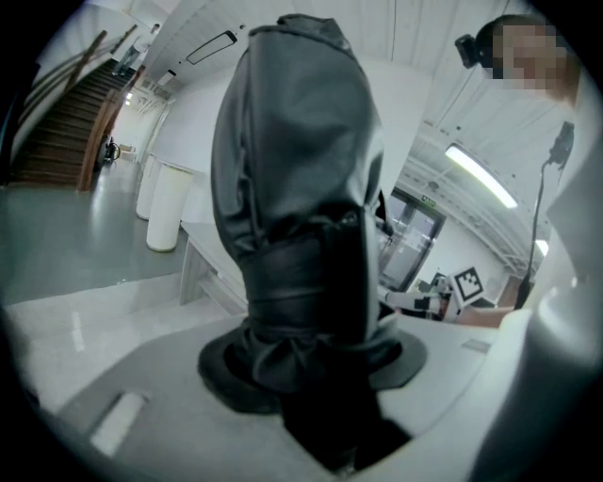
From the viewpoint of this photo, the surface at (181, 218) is 4.6 feet away.
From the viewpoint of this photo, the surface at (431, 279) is 9.5 feet away.
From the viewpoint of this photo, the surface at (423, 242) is 10.1 feet away.
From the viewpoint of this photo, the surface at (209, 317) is 3.2 feet away.
